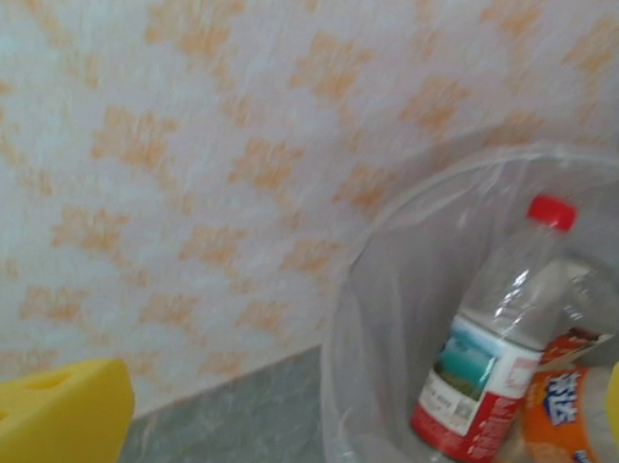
If the gripper's fingertips can travel only 10 centimetres, is the red-capped bottle @ (502, 364) within reach? Write 1 for yes and 0 for no.
=> 0
To back off from the orange-label bottle @ (555, 408), should the gripper slide right or left?
=> left
Which vertical direction in the image should the gripper move in to avoid contact with the orange-label bottle @ (555, 408)?
=> up
